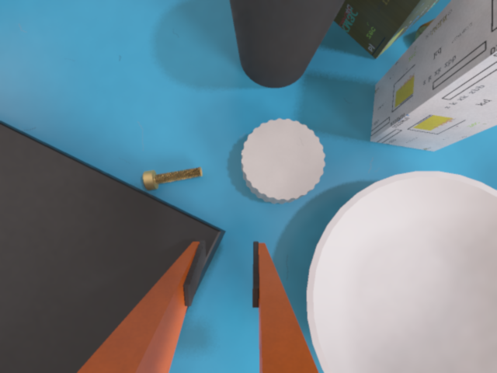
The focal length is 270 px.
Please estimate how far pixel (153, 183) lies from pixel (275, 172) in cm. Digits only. 7
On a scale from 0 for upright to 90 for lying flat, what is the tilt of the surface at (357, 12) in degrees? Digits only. 0
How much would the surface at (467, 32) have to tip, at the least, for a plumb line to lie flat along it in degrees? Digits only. 0
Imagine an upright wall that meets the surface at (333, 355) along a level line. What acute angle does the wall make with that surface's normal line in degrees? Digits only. 59
